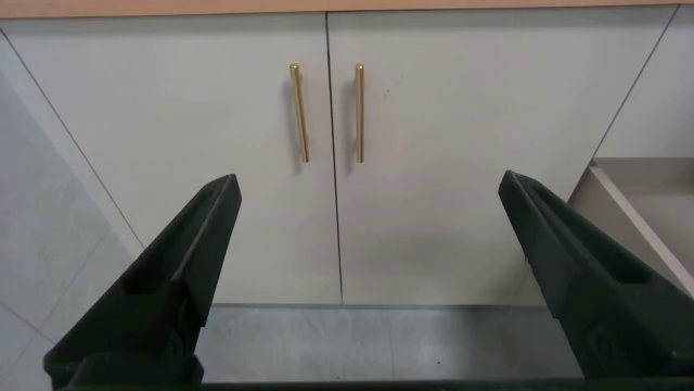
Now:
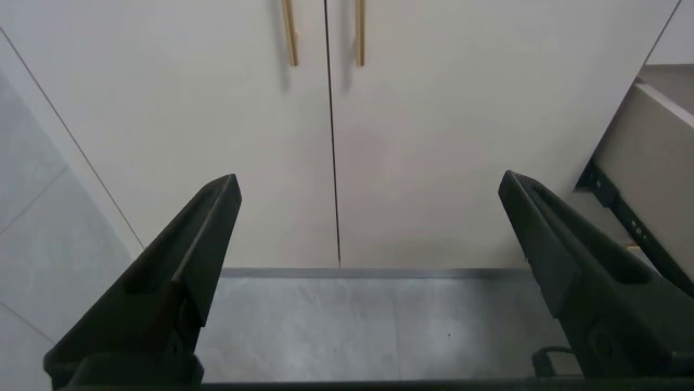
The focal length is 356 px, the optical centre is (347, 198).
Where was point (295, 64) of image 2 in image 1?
[307, 161]
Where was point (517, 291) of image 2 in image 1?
[501, 322]
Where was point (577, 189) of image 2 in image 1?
hidden
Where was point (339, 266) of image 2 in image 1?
[342, 302]
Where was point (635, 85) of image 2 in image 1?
[590, 166]
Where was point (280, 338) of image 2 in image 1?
[289, 365]
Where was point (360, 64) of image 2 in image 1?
[360, 161]
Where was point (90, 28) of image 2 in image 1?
[139, 132]
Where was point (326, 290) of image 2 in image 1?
[330, 320]
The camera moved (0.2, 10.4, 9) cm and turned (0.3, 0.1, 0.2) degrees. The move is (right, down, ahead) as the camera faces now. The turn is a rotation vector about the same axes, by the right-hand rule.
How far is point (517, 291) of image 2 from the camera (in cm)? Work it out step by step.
In image 1: (501, 322)
Lens distortion: small
Without the rotation = (501, 322) rotated by (-0.3, -0.1, -0.2) degrees = (501, 323)
Parallax in y = 323 - 291 = 32 px
Pixels from centre = 323 - 198 = 125 px
Depth = (focal length · move down - pixels from centre · move ahead) / parallax = (356 · 10.4 - 125 · 9) / 32 = (3702.4 - 1125) / 32 = 2577.4 / 32 = 80.5 cm
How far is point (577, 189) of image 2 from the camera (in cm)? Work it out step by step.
In image 1: hidden, so can't triangulate
Estimated depth ≈ 59.2 cm
